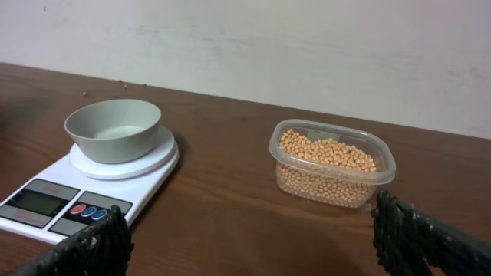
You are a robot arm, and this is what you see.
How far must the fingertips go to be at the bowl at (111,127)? 358 mm
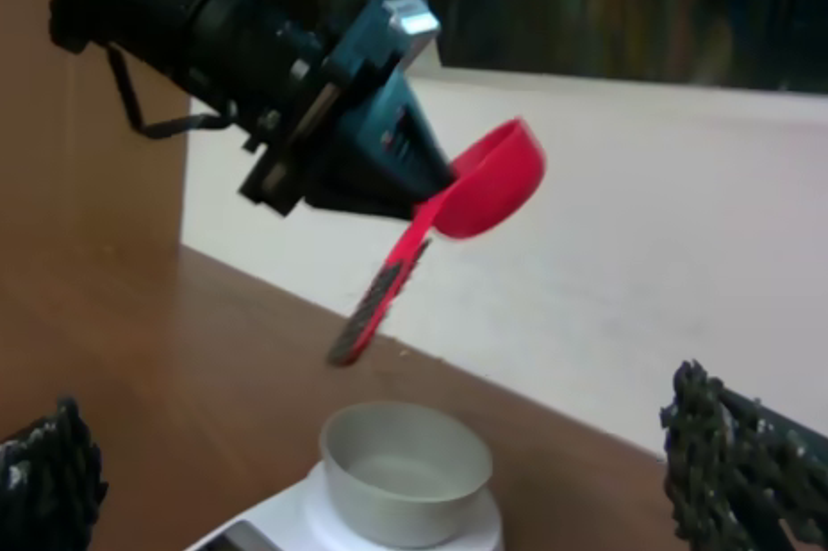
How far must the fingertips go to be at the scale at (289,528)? 347 mm
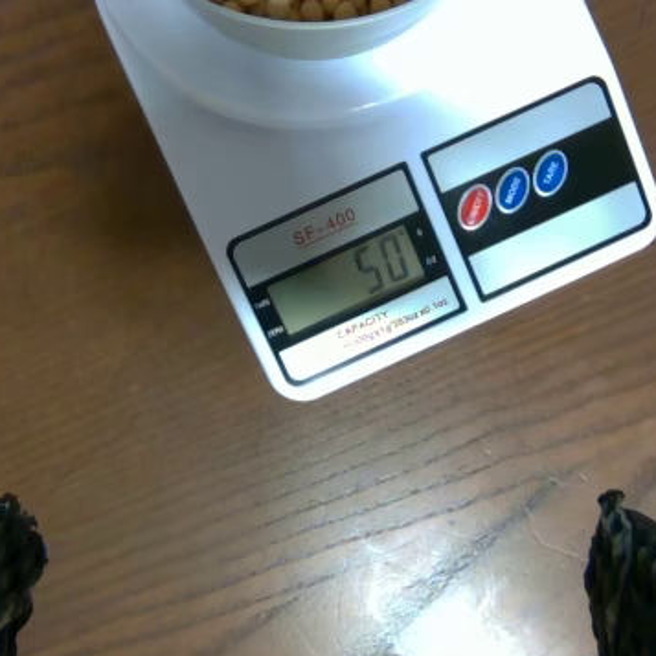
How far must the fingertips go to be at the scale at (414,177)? 141 mm
